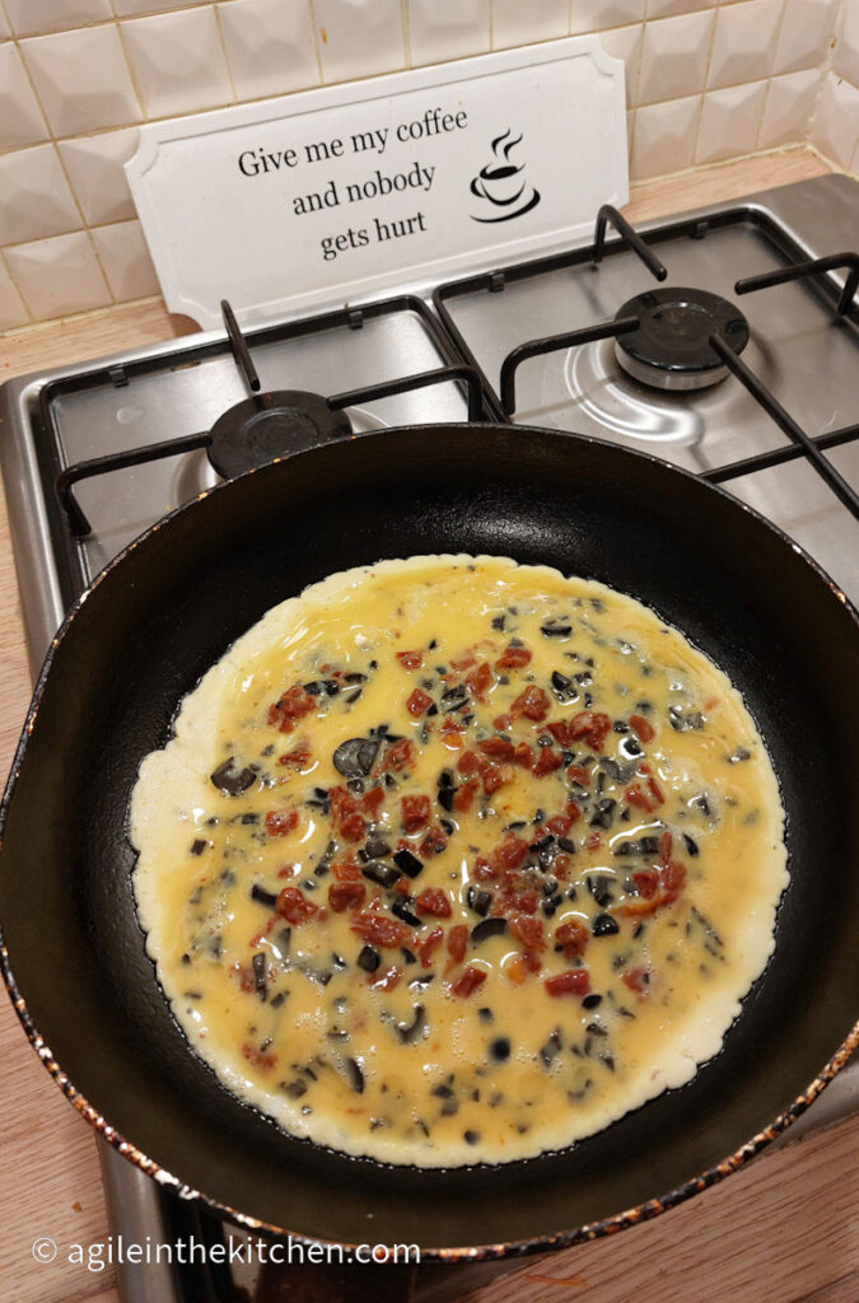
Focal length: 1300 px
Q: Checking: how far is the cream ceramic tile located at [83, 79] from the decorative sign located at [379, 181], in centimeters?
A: 15.8 centimeters
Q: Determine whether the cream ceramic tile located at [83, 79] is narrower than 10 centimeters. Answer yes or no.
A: Yes
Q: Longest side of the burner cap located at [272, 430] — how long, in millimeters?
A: 68 millimeters
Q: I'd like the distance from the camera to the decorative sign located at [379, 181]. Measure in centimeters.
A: 69.7 centimeters
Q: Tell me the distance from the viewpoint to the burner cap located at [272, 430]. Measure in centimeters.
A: 62.3 centimeters
